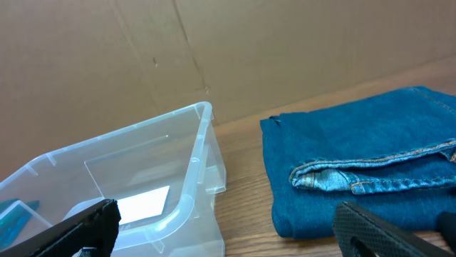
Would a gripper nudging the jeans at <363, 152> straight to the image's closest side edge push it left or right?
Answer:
Right.
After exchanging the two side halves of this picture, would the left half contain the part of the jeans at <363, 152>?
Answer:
Yes.
